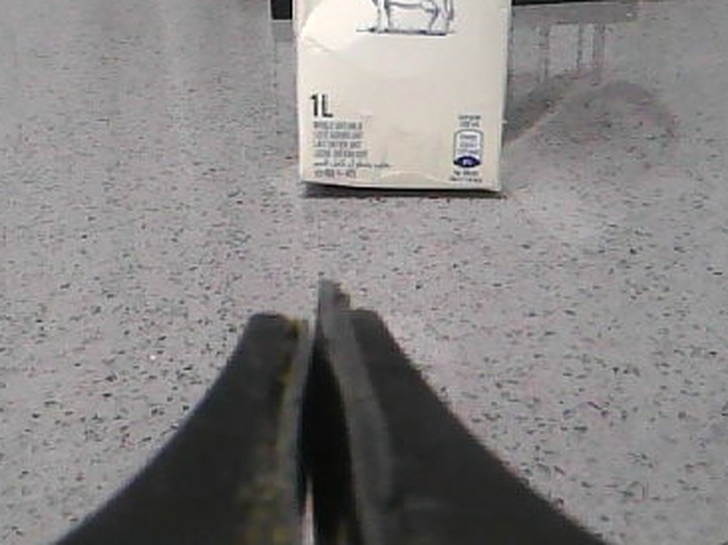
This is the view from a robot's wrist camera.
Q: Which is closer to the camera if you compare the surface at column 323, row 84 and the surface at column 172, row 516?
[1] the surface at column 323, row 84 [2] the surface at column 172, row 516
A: [2] the surface at column 172, row 516
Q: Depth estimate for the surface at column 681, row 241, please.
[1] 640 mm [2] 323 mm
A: [2] 323 mm
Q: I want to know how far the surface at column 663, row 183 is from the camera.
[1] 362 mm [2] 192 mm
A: [1] 362 mm
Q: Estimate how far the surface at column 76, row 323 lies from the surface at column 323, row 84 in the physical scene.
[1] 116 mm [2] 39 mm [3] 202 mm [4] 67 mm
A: [1] 116 mm
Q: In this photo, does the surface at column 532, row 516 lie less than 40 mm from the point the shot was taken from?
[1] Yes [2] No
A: [2] No
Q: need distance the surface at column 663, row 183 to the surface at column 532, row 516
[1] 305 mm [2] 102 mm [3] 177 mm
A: [1] 305 mm
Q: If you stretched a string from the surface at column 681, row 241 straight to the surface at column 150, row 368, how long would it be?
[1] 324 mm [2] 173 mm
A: [2] 173 mm
